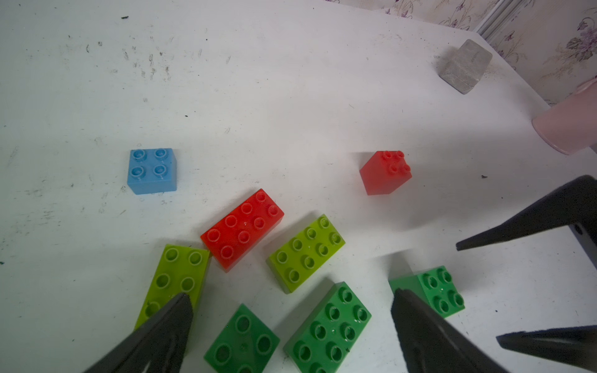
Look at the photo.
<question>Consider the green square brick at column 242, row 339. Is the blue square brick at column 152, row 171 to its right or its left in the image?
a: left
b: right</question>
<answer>a</answer>
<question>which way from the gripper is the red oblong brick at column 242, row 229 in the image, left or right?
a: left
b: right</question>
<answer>a</answer>
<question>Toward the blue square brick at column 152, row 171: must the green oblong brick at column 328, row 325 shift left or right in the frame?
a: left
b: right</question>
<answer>a</answer>
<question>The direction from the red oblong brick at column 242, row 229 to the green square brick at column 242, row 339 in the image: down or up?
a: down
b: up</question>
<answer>a</answer>
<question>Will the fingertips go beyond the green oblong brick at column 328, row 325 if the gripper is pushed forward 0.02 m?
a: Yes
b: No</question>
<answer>b</answer>
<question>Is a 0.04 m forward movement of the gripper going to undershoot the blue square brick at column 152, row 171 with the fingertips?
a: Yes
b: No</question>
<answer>a</answer>
